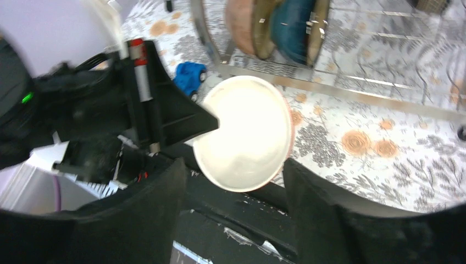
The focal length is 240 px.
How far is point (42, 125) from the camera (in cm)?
16.9
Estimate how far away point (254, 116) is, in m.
0.269
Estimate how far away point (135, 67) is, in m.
0.186
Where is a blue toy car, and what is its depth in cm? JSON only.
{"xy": [191, 71], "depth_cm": 47.5}
